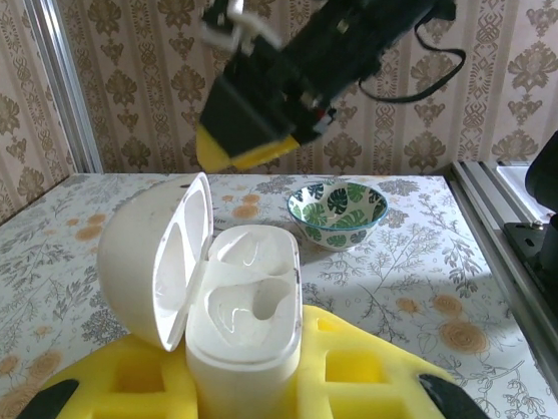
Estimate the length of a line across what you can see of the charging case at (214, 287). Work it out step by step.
True span ≈ 4.4 cm
Edges: (138, 195), (293, 382)
Apparent span = √((293 - 138)² + (382 - 195)²) = 243 px
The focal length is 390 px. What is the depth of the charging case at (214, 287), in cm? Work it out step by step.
Distance = focal length × true span / apparent span = 390 × 4.4 / 243 = 7.1 cm
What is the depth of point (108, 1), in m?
0.69
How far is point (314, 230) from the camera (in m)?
0.46
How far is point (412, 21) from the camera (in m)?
0.26
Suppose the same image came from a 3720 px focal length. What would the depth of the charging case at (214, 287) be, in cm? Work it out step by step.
Distance = focal length × true span / apparent span = 3720 × 4.4 / 243 = 67.4 cm
